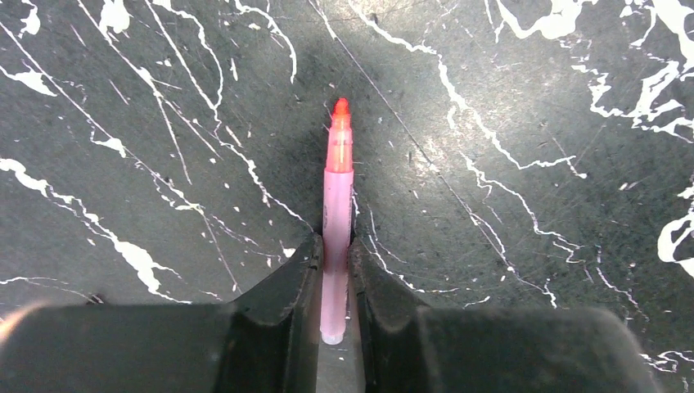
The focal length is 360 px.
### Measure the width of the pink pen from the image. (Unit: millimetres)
about 11 millimeters

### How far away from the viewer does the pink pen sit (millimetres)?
about 132 millimeters

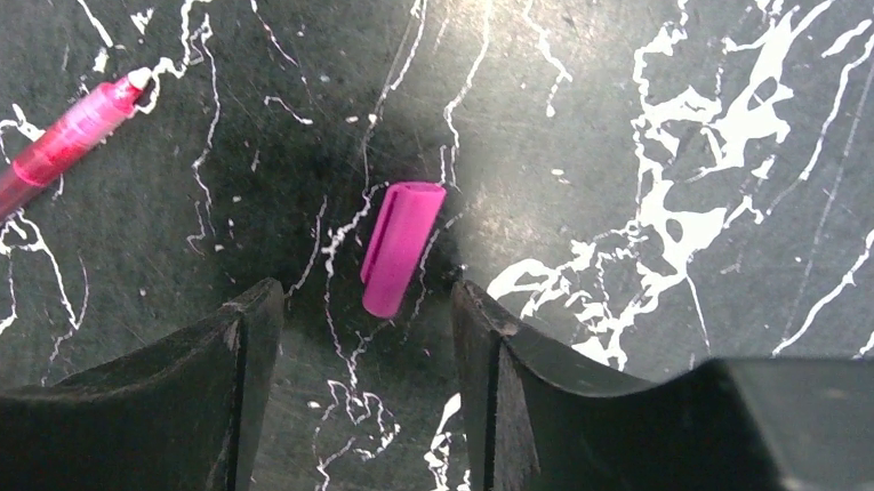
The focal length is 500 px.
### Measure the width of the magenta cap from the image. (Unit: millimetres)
about 15 millimeters

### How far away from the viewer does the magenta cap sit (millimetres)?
about 135 millimeters

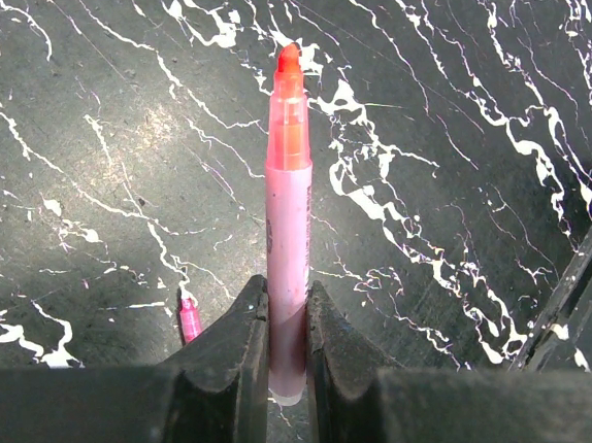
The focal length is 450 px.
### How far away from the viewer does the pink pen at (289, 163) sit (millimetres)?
about 97 millimeters

